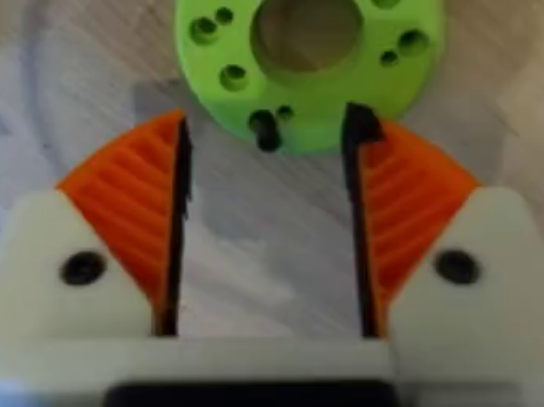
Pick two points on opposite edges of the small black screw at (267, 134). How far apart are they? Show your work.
True span ≈ 1.5 cm
Edges: (257, 112), (274, 150)
Span in pixels = √((274 - 257)² + (150 - 112)²) = 42 px
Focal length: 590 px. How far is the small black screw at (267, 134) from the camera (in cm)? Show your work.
Distance from the camera = focal length × true span / span in pixels = 590 × 1.5 / 42 = 21.1 cm
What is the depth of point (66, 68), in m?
0.230
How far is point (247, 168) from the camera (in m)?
0.244
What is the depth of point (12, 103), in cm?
23.7
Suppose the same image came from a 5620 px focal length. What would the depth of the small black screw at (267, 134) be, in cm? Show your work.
Distance from the camera = focal length × true span / span in pixels = 5620 × 1.5 / 42 = 200.7 cm
